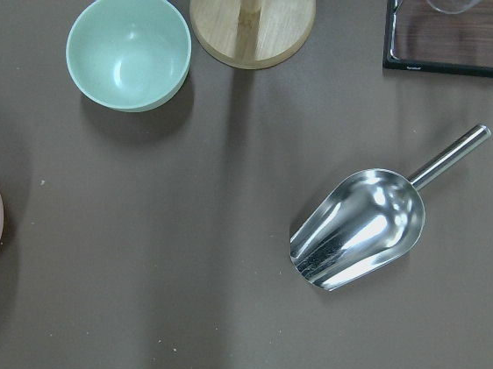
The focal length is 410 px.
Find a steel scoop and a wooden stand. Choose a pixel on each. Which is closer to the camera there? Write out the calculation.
Steel scoop: pixel (367, 223), depth ≈ 42.9 cm
Wooden stand: pixel (249, 34), depth ≈ 47.9 cm
Compare the depths: 42.9 < 47.9
Closer: steel scoop
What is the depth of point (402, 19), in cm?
47.9
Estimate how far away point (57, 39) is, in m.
0.496
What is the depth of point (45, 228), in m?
0.468
